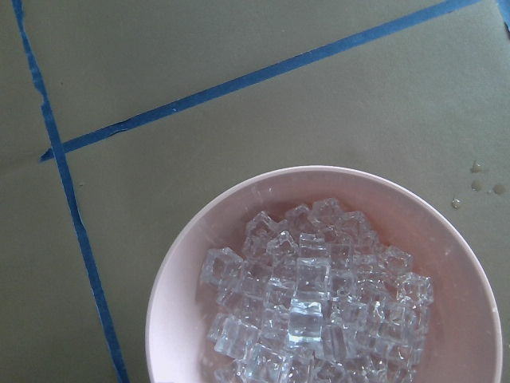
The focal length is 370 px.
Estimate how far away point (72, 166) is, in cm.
33.6
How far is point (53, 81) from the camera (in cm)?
34.2
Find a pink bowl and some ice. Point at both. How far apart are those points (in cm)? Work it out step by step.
Pink bowl: at (464, 343), depth ~ 22.9 cm
Ice: at (221, 263), depth ~ 27.5 cm
Offset across the image ~ 16.1 cm
Depth offset = 27.5 - 22.9 = 4.6 cm
Distance = sqrt(offset across the image**2 + depth offset**2) = sqrt(16.1**2 + 4.6**2) = 16.7 cm
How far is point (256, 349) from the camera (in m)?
0.262
